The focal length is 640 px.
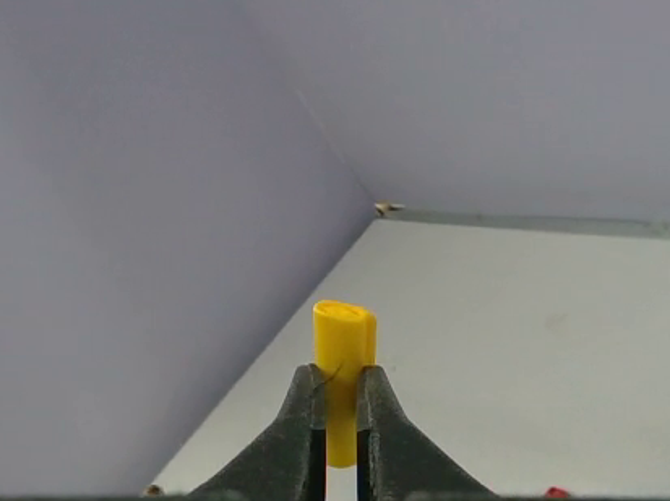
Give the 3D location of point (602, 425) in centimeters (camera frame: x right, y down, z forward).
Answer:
(20.8, 13.6, 47.9)

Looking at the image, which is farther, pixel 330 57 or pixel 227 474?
pixel 330 57

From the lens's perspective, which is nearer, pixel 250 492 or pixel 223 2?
pixel 250 492

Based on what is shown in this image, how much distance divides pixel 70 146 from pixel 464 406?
1.663 ft

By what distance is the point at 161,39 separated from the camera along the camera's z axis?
2.528 feet

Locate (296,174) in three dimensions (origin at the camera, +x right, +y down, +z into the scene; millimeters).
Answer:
(-53, -103, 895)

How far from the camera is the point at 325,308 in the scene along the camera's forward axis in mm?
142

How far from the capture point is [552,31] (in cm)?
55.3

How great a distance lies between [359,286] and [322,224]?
13.8 centimetres

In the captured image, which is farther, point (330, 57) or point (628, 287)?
point (330, 57)

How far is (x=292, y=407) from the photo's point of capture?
0.365 feet

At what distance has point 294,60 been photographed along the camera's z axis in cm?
83.7

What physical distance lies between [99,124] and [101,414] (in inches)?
13.42

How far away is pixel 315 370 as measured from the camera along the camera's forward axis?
0.14 m

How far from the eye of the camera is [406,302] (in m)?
0.74

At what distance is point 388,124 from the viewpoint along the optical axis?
799 millimetres

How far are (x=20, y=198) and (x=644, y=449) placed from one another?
2.123 feet

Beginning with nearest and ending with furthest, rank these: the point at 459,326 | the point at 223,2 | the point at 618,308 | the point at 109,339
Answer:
1. the point at 618,308
2. the point at 459,326
3. the point at 109,339
4. the point at 223,2

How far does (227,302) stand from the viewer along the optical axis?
2.786 feet

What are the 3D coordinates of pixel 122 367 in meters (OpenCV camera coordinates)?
(-0.259, 0.143, 0.771)

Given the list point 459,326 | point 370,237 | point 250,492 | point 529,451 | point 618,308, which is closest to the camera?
point 250,492

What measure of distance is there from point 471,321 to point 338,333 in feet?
1.76

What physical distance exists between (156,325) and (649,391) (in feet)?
1.85
